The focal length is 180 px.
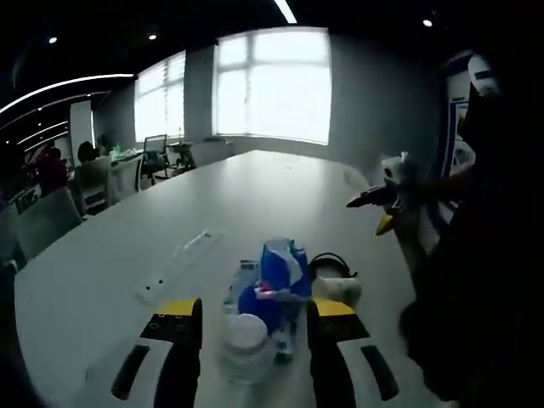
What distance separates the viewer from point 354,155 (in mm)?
1881

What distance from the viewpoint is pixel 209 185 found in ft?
2.75

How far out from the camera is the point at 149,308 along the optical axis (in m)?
0.28

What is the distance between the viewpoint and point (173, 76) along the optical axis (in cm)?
233.3

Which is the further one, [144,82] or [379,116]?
[144,82]

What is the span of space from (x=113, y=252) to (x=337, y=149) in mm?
2228

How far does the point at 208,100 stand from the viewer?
2.33m

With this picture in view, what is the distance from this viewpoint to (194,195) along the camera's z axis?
2.413ft

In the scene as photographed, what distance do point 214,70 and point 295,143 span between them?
5.865 feet

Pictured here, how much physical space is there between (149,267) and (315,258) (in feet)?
1.39

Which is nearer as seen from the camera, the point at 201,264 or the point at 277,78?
the point at 201,264

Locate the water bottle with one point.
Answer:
(247, 338)

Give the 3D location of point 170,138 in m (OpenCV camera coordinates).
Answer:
(-1.897, -1.532, 2.995)

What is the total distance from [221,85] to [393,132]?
246.9 cm

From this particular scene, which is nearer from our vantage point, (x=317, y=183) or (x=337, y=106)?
(x=317, y=183)

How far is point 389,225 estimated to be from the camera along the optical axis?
0.32 m

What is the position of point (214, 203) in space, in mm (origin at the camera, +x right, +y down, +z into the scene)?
(-197, -45, 672)

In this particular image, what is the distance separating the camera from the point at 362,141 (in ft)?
5.79
